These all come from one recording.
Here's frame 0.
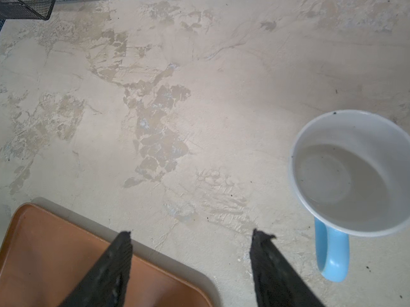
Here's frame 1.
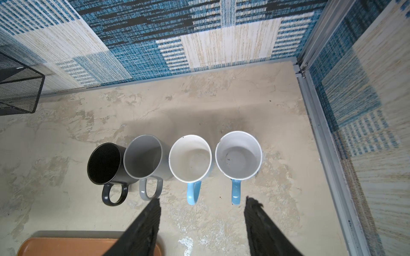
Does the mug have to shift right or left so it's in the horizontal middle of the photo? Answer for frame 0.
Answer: left
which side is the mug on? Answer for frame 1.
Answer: left
